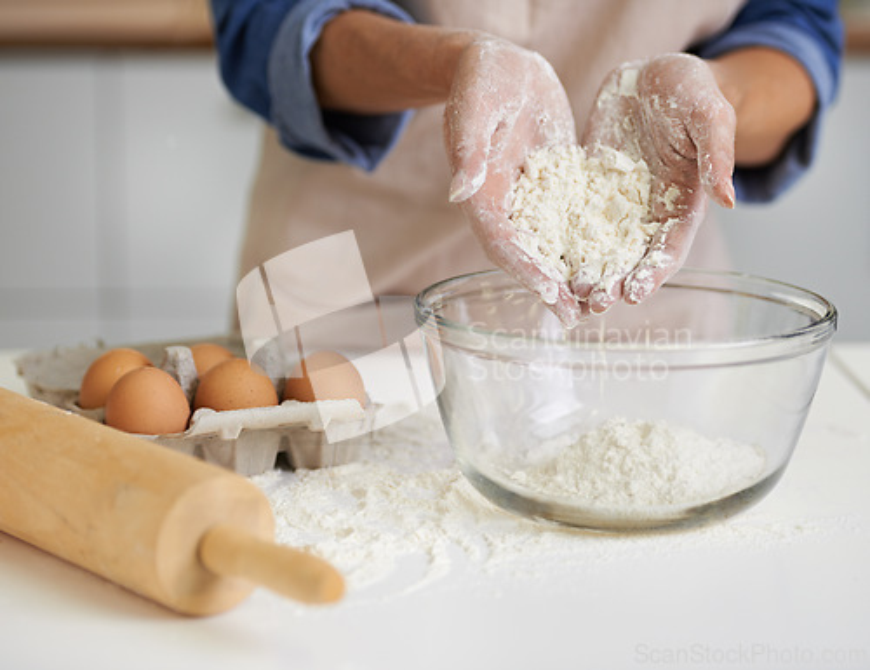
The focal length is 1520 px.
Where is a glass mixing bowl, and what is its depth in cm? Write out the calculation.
Pixel: (627, 395)
Endpoints: (439, 399), (815, 388)
Span in the image = √((815 - 439)² + (399 - 388)²) = 376 px
Real span ≈ 20.6 cm
Depth = focal length × real span / span in the image = 1520 × 20.6 / 376 = 83.3 cm
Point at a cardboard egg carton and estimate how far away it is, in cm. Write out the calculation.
Pixel: (218, 428)
Endpoints: (16, 362), (361, 446)
Span in the image = √((361 - 16)² + (446 - 362)²) = 355 px
Real span ≈ 20.1 cm
Depth = focal length × real span / span in the image = 1520 × 20.1 / 355 = 86.1 cm
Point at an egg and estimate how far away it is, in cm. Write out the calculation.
Pixel: (148, 402)
Endpoints: (107, 399), (188, 408)
Span in the image = √((188 - 107)² + (408 - 399)²) = 81 px
Real span ≈ 4.5 cm
Depth = focal length × real span / span in the image = 1520 × 4.5 / 81 = 84.4 cm
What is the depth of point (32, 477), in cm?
74.3
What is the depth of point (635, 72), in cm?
89.2
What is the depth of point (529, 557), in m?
0.780
